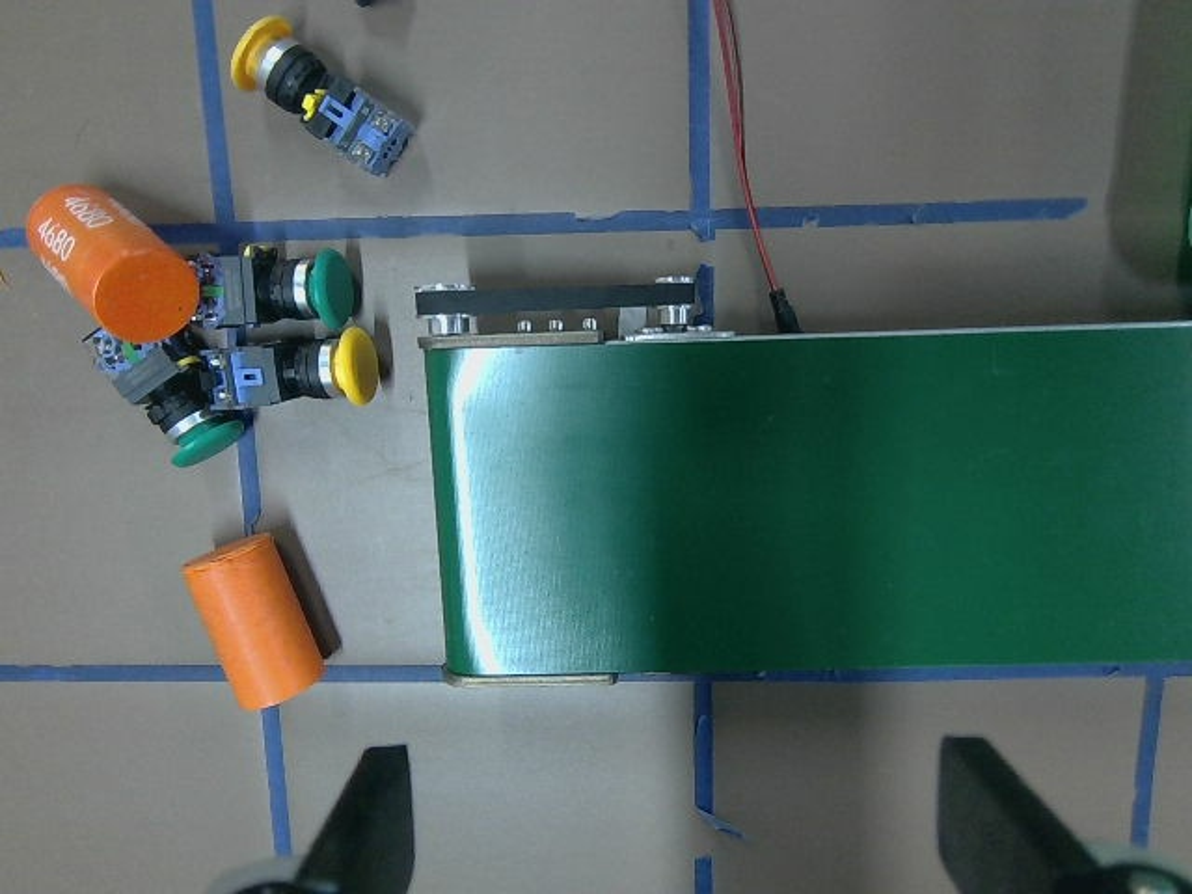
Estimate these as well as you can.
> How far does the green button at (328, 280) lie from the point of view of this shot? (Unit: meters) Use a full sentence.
The green button at (328, 280) sits 0.412 m from the camera.
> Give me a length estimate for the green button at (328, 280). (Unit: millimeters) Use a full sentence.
End to end, the green button at (328, 280) spans about 37 mm.
